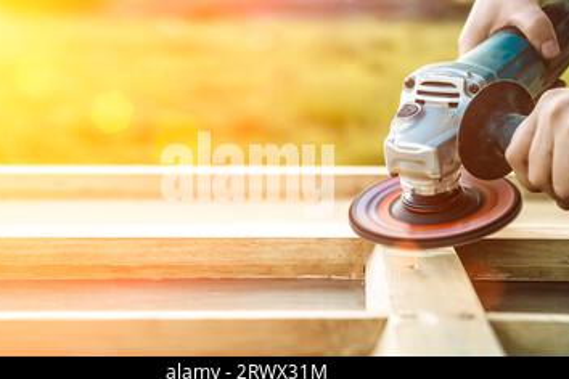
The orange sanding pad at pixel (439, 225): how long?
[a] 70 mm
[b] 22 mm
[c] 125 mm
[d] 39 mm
[c] 125 mm
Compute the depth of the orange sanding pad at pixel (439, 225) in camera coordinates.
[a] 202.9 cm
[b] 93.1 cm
[b] 93.1 cm
